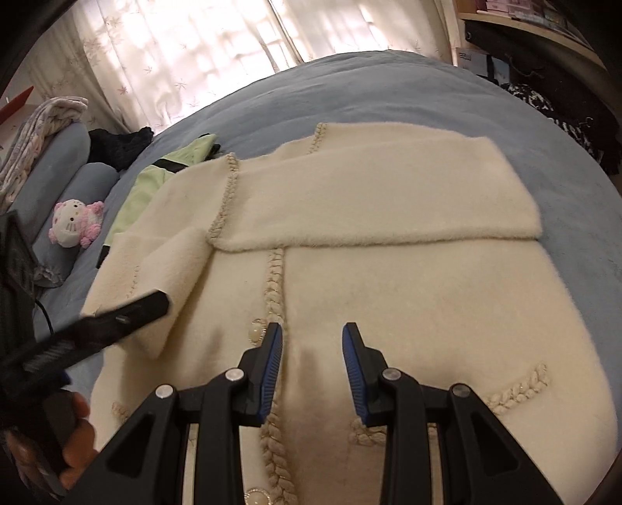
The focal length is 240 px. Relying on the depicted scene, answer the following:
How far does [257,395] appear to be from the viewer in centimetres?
7.0

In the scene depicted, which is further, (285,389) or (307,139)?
(307,139)

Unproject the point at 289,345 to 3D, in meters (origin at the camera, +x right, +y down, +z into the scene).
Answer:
(-0.017, 0.059, 0.171)

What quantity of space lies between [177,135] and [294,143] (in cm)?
72.7

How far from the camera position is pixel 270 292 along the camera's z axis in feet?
0.66

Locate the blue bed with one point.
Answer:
[388,97]

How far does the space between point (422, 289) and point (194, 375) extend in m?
0.20

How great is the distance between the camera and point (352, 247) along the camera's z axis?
0.694ft

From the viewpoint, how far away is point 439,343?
13.9 cm

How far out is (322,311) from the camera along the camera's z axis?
0.18 metres

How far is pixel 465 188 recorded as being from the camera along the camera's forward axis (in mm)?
206

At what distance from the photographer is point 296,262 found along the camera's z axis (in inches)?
8.58

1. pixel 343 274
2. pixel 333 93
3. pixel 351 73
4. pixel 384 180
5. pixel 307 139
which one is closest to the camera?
pixel 343 274

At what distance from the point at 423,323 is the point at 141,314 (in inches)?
7.56

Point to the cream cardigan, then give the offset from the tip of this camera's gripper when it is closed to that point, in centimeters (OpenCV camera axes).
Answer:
(388,272), offset (6.1, -3.3, 5.6)

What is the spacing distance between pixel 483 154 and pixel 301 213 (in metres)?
0.26

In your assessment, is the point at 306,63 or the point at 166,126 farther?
the point at 166,126

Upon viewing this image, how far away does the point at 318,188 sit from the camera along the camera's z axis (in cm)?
26.8

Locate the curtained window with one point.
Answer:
(194, 58)

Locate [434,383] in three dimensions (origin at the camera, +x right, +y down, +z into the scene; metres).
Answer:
(0.078, 0.074, 0.124)
